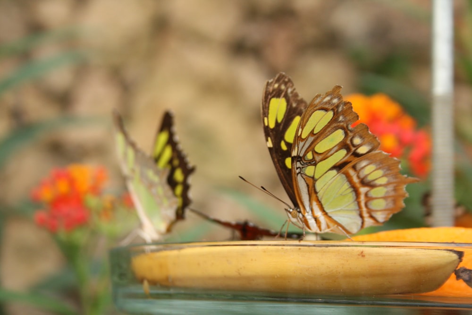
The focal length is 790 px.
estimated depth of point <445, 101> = 32.9 cm
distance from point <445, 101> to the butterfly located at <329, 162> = 6.5 cm
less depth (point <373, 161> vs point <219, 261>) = point <219, 261>
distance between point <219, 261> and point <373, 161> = 8.8 cm
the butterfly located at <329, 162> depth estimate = 29.9 cm
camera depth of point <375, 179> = 30.0 cm
